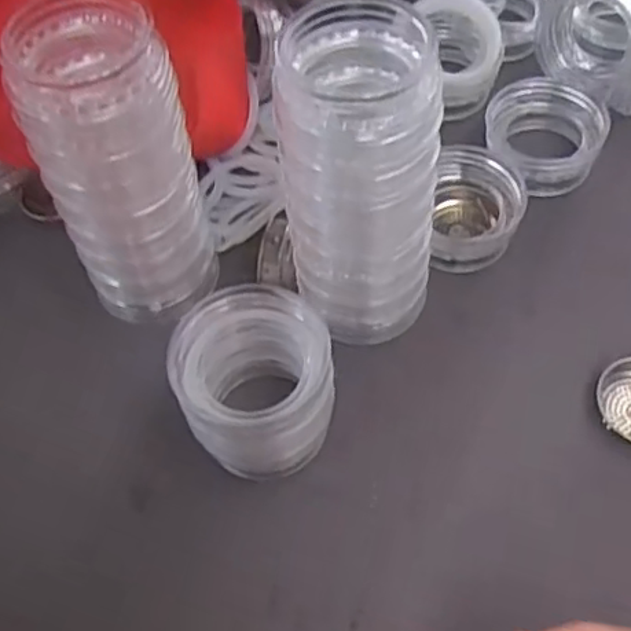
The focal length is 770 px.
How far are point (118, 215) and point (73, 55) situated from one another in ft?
0.244

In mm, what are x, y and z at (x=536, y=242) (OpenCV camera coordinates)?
(126, -42, 439)

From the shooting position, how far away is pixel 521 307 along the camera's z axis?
413 mm

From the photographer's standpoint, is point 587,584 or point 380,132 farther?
point 587,584

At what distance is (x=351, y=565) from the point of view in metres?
0.347

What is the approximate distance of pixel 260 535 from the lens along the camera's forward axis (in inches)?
14.15

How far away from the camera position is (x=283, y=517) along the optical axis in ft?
1.188

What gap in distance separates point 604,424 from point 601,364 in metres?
0.030

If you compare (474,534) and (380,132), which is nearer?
(380,132)

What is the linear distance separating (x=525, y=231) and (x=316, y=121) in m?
0.188

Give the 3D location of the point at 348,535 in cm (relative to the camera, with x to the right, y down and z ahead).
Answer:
(1.5, 10.0, 35.4)

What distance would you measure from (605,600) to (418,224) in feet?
0.615

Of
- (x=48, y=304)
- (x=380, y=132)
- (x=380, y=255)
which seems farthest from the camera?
(x=48, y=304)

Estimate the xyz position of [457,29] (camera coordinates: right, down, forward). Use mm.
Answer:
(94, -190, 508)

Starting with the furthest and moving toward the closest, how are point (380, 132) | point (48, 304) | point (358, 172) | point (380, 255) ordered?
point (48, 304) > point (380, 255) > point (358, 172) > point (380, 132)

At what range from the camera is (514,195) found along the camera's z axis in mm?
429

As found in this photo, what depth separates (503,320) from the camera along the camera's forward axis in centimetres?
40.9

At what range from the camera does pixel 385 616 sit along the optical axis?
13.14 inches

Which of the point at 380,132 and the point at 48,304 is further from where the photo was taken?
the point at 48,304

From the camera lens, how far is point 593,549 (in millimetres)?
353

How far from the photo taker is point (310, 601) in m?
0.340

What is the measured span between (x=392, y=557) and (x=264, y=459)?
7.2 cm

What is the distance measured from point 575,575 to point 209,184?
0.951 ft
